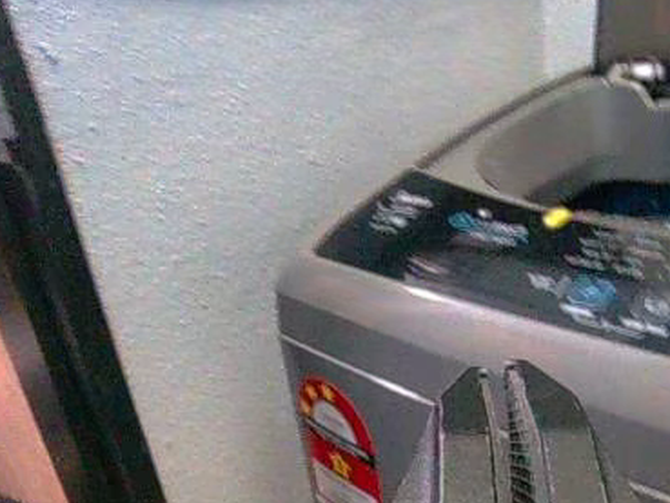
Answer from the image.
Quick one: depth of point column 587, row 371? The depth is 282 mm.
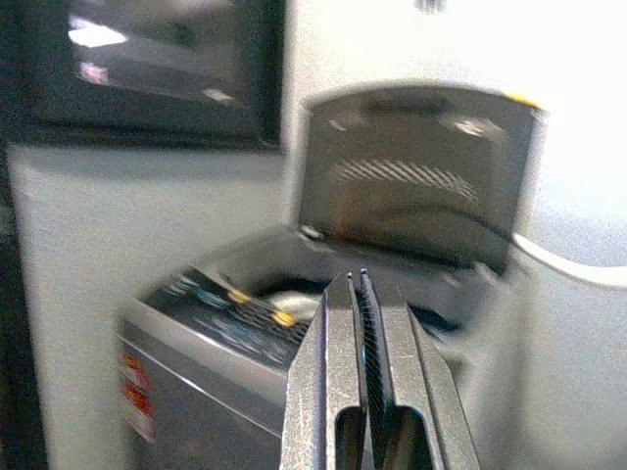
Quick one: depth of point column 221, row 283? The depth is 620 mm.
